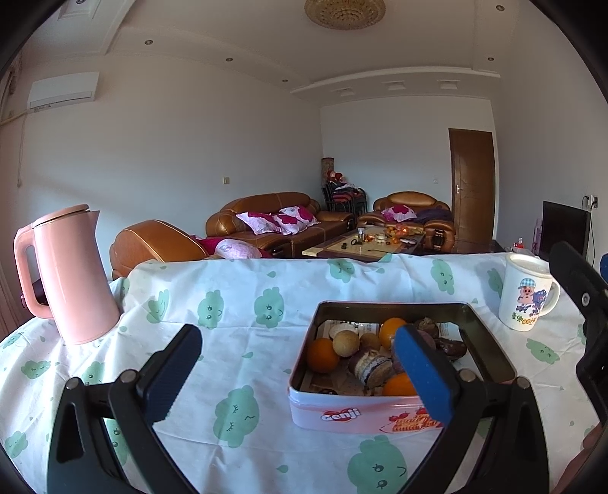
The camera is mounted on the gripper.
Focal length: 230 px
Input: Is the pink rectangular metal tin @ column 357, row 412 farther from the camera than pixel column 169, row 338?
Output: no
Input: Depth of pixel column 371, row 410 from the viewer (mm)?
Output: 137 millimeters
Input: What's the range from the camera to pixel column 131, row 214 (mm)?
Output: 1859 millimeters
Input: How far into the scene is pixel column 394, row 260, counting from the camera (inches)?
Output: 14.4 inches
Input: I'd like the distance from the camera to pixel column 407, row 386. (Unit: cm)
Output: 15.2 centimeters
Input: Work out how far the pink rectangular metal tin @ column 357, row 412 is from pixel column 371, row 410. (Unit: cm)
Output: 1.0 centimeters
